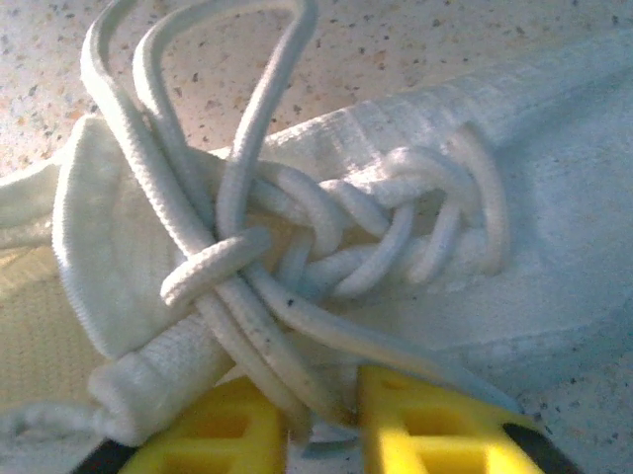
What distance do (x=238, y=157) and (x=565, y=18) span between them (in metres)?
0.129

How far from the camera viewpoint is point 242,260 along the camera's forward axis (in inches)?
2.45

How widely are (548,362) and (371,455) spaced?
6.1cm

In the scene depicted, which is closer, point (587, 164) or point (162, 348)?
point (162, 348)

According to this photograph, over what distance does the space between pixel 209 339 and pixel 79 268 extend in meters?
0.023

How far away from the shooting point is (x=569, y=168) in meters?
0.100

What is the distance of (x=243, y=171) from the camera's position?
67 millimetres

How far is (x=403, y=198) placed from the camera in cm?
7.7

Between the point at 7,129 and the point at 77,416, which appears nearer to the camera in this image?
the point at 77,416

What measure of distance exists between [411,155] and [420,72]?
0.221 ft

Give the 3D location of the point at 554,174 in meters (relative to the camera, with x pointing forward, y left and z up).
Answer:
(0.100, -0.062, 0.017)

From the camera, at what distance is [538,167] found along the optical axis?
10.0 centimetres

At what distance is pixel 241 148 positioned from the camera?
0.224 ft

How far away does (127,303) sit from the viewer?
63 millimetres

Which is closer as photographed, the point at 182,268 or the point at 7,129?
the point at 182,268

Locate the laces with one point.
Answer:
(228,248)

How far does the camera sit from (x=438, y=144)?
3.15 inches

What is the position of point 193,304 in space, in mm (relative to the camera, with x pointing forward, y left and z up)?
(65, 21, -11)
